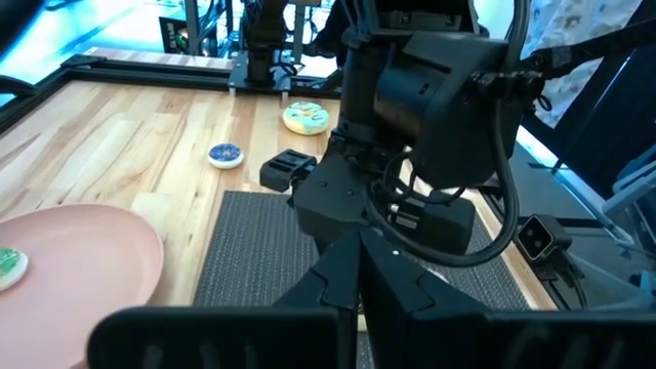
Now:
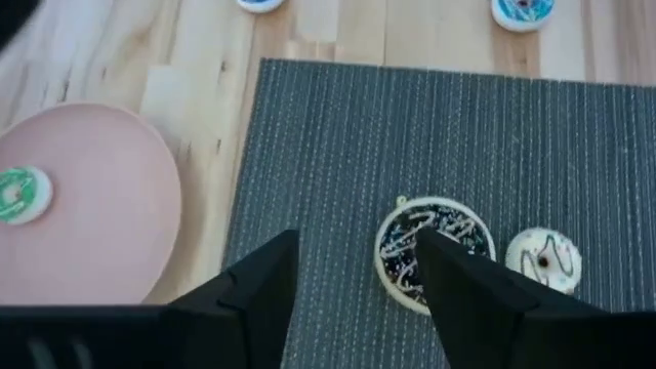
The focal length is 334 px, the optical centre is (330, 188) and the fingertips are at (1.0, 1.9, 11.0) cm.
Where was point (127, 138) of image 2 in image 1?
[116, 229]
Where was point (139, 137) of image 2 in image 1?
[129, 227]
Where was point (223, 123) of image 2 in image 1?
[195, 225]
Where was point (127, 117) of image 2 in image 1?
[124, 213]
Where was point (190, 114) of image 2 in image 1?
[168, 220]
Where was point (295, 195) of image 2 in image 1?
[252, 265]
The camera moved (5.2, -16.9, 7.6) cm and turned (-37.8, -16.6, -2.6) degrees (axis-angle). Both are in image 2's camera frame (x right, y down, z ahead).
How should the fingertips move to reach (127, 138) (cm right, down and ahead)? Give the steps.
Match in image 1: (116, 229)
Lens distortion: small
Corrected for the turn = (116, 229) rotated by (37.8, 16.6, 2.6) degrees = (219, -10)
Disparity in y = -10 - 138 = -148 px
Pixels from centre = -10 - 188 = -198 px
Depth = (focal length * move down - pixels from centre * move ahead) / disparity = (334 * (-16.9) - (-198) * 7.6) / (-148) = (-5644.6 - (-1504.8)) / (-148) = -4139.8 / (-148) = 28.0 cm
Right of the camera ~ -17.2 cm
Down from the camera ~ -4.2 cm
Offset = (right, down, depth) - fingertips = (-17.2, -4.2, 28.0) - (1.0, 1.9, 11.0) = (-18.2, -6.1, 17.0) cm
Would the fingertips close on that exact spot? no
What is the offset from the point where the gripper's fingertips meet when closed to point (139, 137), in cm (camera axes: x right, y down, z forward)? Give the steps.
Match in image 1: (129, 227)
Lens distortion: small
Corrected for the turn = (129, 227) rotated by (37.8, 16.6, 2.6) degrees = (230, -13)
Disparity in y = -13 - 137 = -150 px
Pixels from centre = -13 - 188 = -201 px
Depth = (focal length * move down - pixels from centre * move ahead) / disparity = (334 * (-16.9) - (-201) * 7.6) / (-150) = (-5644.6 - (-1527.6)) / (-150) = -4117 / (-150) = 27.4 cm
Right of the camera = (x - centre x) * depth / focal length = (139 - 330) * 27.4 / 334 = -15.7 cm
Down from the camera = (y - centre y) * depth / focal length = (137 - 188) * 27.4 / 334 = -4.2 cm
Offset = (right, down, depth) - fingertips = (-15.7, -4.2, 27.4) - (1.0, 1.9, 11.0) = (-16.7, -6.1, 16.4) cm
Would the fingertips close on that exact spot? no
